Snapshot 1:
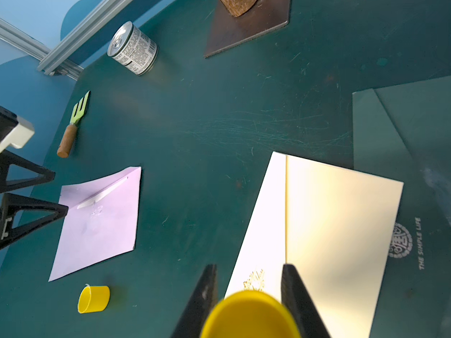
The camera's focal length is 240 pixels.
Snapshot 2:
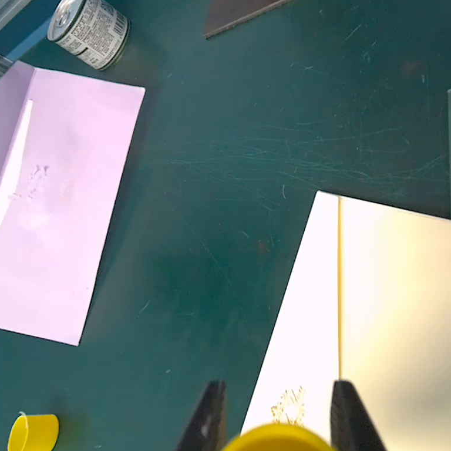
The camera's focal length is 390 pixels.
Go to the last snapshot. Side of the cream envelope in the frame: right.
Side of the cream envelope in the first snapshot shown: right.
